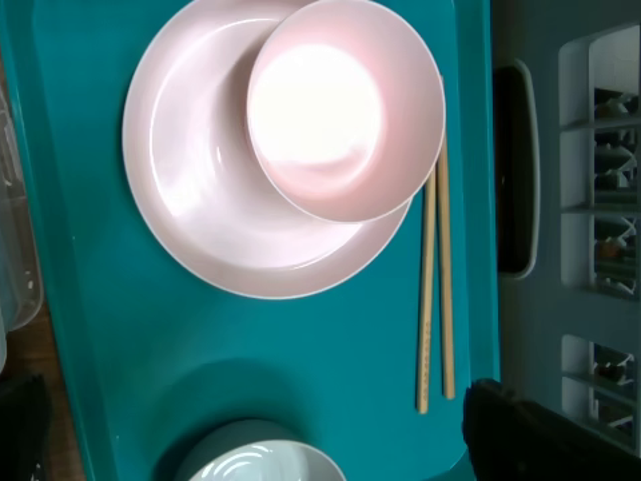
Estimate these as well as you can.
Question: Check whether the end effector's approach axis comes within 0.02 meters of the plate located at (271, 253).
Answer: No

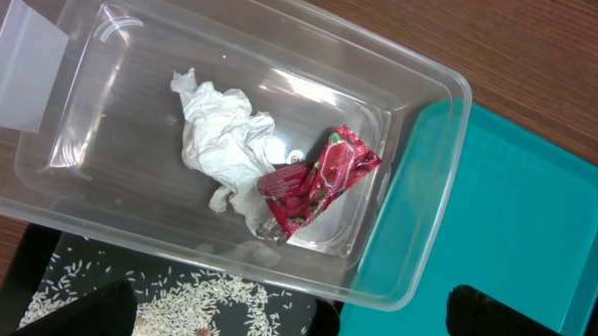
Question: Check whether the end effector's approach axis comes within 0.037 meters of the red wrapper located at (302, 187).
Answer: No

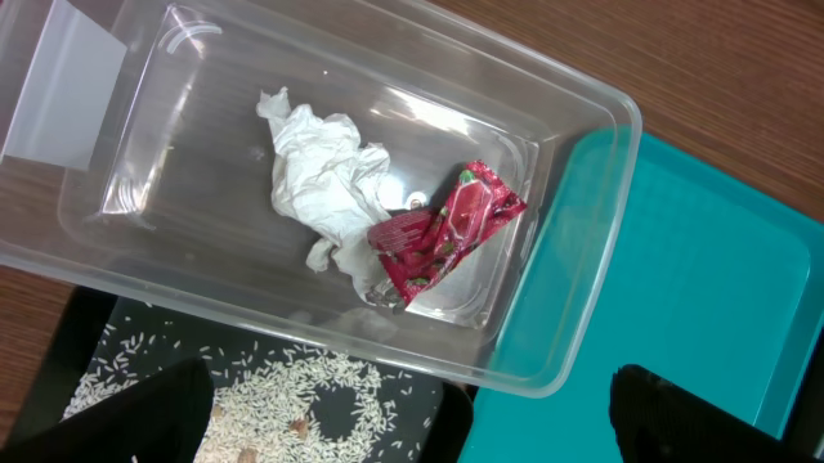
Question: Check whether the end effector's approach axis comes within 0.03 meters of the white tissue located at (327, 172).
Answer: No

